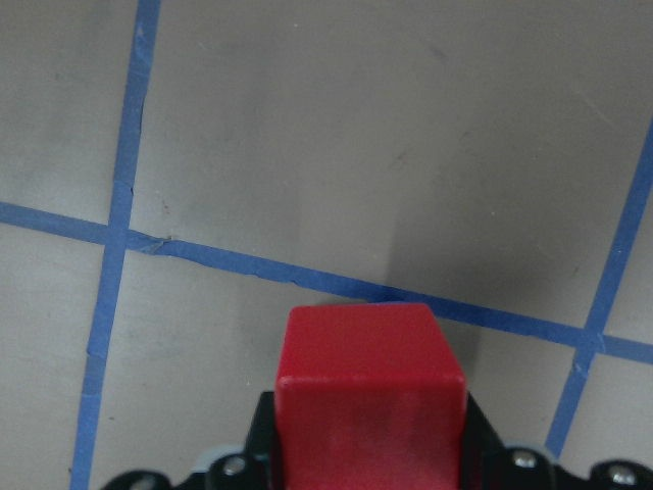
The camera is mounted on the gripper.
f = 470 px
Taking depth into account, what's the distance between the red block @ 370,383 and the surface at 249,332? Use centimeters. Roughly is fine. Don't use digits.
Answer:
Twelve centimetres
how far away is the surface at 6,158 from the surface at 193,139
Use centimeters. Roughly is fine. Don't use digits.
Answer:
Nine centimetres
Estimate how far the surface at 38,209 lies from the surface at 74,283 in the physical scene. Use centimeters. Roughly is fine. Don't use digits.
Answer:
Four centimetres
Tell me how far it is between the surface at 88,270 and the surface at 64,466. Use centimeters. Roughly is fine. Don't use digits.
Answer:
Eleven centimetres
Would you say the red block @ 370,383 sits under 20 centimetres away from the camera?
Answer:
Yes
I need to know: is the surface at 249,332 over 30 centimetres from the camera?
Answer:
No
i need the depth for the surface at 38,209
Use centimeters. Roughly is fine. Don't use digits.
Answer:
Twenty-two centimetres
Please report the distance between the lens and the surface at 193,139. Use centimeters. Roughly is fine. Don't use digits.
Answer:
Twenty-two centimetres
